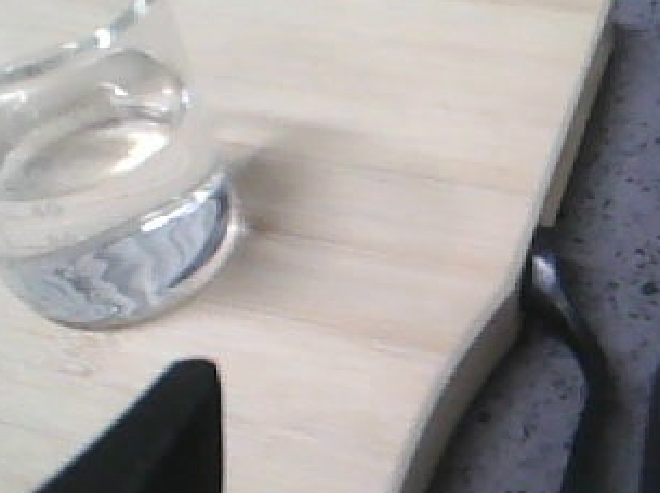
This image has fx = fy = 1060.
1. Camera-to-pixel (414,221) range in inches? Reply in plain English.
7.8 in or so.
2. Which has the larger distance to the camera, pixel (204,375) or pixel (494,340)? Reply in plain English.
Pixel (494,340).
3. Please determine whether pixel (72,483) is closer to the camera than pixel (639,137). Reply YES or NO.
YES
4. depth of pixel (301,152)
Measure in inches. Reply in plain English.
Approximately 8.6 in.
5. Give the depth of pixel (420,89) relative to the camera. Measure in inches. Reply in plain English.
Its depth is about 8.8 in.
6. Estimate the distance that separates pixel (420,89) and pixel (639,137). Measure in inches. Reply in plain English.
They're about 2.0 in apart.
